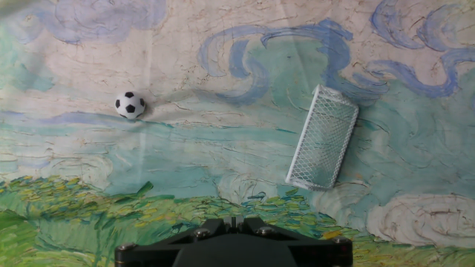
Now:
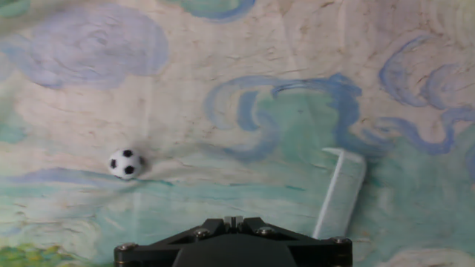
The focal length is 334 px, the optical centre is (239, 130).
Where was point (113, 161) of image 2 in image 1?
[118, 101]
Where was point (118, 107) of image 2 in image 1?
[125, 59]
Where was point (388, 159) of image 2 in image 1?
[382, 102]
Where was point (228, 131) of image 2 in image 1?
[221, 78]
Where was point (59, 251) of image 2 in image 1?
[79, 182]
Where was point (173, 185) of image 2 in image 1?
[173, 127]
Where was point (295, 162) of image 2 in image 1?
[284, 106]
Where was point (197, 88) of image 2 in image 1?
[192, 39]
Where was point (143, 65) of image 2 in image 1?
[146, 20]
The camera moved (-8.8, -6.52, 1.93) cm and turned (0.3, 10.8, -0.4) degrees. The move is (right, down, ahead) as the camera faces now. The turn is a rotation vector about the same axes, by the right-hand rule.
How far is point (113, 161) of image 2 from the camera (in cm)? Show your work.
Same point in image 1: (118, 101)
Lens distortion: small
With the camera's turn undone = (118, 101) rotated by (-0.3, -10.8, 0.4) degrees = (41, 99)
Disparity in x = 41 − 113 = -72 px
Pixels from centre = 41 − 239 = -198 px
Depth = (focal length × move right − pixels from centre × move ahead) ÷ disparity = (334 × (-8.8) − (-198) × 1.93) ÷ (-72) = (-2939.2 − (-382.14)) ÷ (-72) = -2557.06 ÷ (-72) = 35.5 cm
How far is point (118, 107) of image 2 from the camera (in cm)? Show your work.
Same point in image 1: (125, 59)
Lens distortion: small
With the camera's turn undone = (125, 59) rotated by (-0.3, -10.8, 0.4) degrees = (50, 54)
Disparity in x = 50 − 118 = -68 px
Pixels from centre = 50 − 239 = -189 px
Depth = (focal length × move right − pixels from centre × move ahead) ÷ disparity = (334 × (-8.8) − (-189) × 1.93) ÷ (-68) = (-2939.2 − (-364.77)) ÷ (-68) = -2574.43 ÷ (-68) = 37.9 cm
